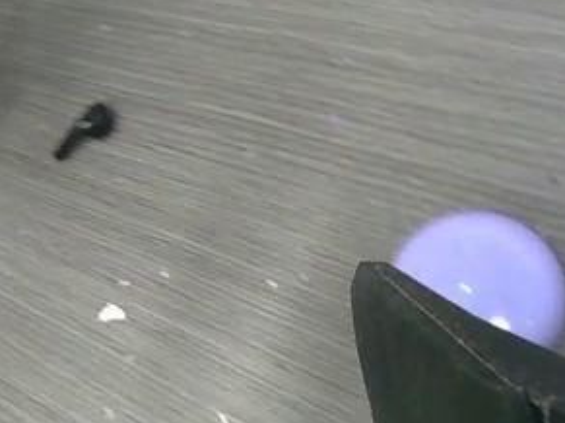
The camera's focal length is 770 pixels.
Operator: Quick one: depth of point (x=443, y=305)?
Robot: about 12.1 cm
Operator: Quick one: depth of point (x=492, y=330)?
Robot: about 10.9 cm
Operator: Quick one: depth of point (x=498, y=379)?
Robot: about 9.1 cm
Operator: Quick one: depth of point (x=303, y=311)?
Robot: about 26.4 cm
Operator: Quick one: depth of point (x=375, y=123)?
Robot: about 27.2 cm
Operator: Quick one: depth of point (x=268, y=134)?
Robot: about 28.8 cm
